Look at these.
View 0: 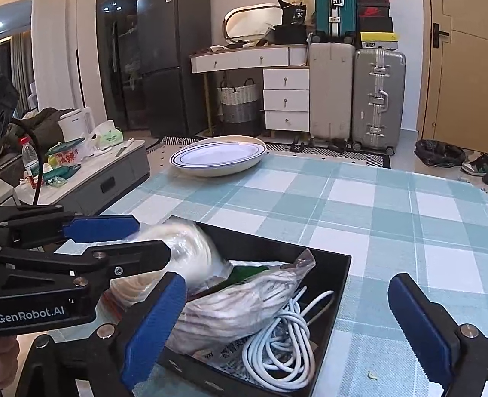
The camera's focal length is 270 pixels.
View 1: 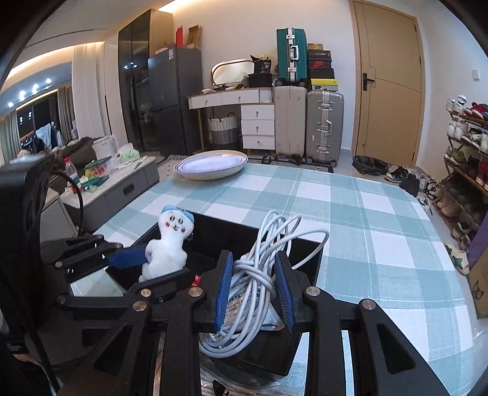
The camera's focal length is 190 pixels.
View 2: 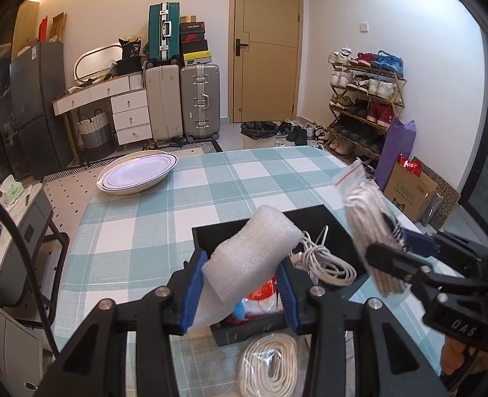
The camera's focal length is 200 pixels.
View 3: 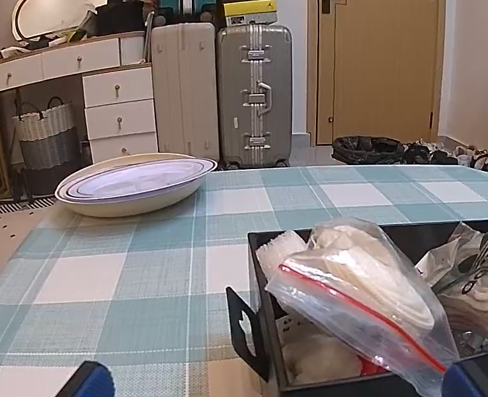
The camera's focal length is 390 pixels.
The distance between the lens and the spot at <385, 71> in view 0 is 53.6 inches.
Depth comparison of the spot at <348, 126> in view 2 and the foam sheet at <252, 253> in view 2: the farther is the spot at <348, 126> in view 2.
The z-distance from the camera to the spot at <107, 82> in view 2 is 46.4 inches.
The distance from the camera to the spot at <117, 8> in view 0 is 79.9 inches.
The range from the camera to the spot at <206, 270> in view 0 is 7.3 inches.
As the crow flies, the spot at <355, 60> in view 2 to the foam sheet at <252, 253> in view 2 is 68.3 inches.
